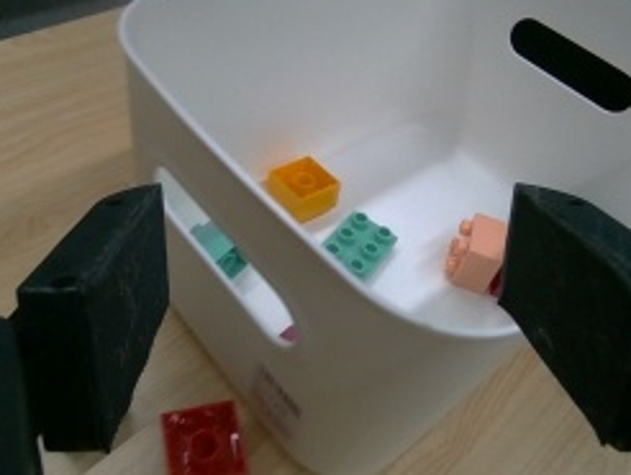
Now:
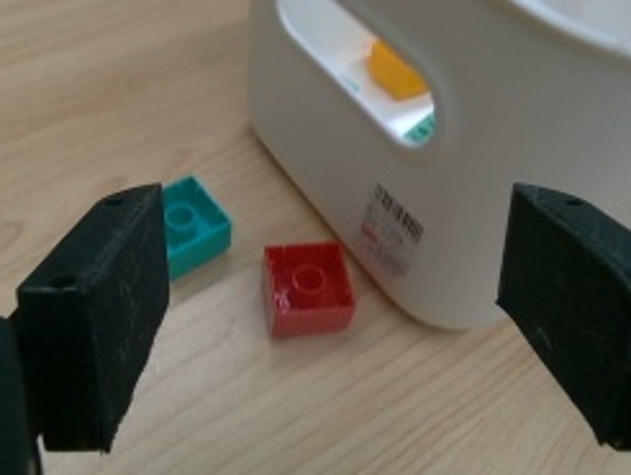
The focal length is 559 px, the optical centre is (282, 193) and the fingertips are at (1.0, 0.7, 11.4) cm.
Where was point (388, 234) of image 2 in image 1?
[274, 403]
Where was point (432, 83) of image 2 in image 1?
[287, 302]
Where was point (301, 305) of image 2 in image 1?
out of view
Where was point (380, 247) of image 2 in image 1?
[270, 411]
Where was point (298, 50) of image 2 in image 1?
[179, 233]
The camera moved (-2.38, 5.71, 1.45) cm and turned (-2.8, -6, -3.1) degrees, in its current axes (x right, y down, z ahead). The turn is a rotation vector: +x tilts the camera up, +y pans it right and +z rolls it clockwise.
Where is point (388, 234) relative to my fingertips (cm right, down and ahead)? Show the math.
Match in image 1: (274, 403)
Lens distortion: small
With the camera's turn undone = (274, 403) rotated by (2.8, 6, 3.1) degrees = (322, 374)
Parallax in y = 374 - 234 = 140 px
Pixels from centre = 374 - 193 = 181 px
Depth = (focal length * move down - pixels from centre * move ahead) / parallax = (559 * 5.71 - 181 * 1.45) / 140 = (3191.89 - 262.45) / 140 = 2929.44 / 140 = 20.9 cm
Right of the camera = (x - centre x) * depth / focal length = (388 - 282) * 20.9 / 559 = 4.0 cm
Down from the camera = (y - centre y) * depth / focal length = (234 - 193) * 20.9 / 559 = 1.5 cm
Offset = (right, down, depth) - fingertips = (4.0, 1.5, 20.9) - (1.0, 0.7, 11.4) = (3.0, 0.8, 9.5) cm
Would the fingertips close on that exact spot? no
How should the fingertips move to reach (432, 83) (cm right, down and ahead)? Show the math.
Match in image 1: (287, 302)
Lens distortion: small
With the camera's turn undone = (287, 302) rotated by (2.8, 6, 3.1) degrees = (340, 276)
Parallax in y = 276 - 83 = 193 px
Pixels from centre = 276 - 193 = 83 px
Depth = (focal length * move down - pixels from centre * move ahead) / parallax = (559 * 5.71 - 83 * 1.45) / 193 = (3191.89 - 120.35) / 193 = 3071.54 / 193 = 15.9 cm
Right of the camera = (x - centre x) * depth / focal length = (432 - 282) * 15.9 / 559 = 4.3 cm
Down from the camera = (y - centre y) * depth / focal length = (83 - 193) * 15.9 / 559 = -3.1 cm
Offset = (right, down, depth) - fingertips = (4.3, -3.1, 15.9) - (1.0, 0.7, 11.4) = (3.3, -3.8, 4.5) cm
Would the fingertips close on that exact spot? no
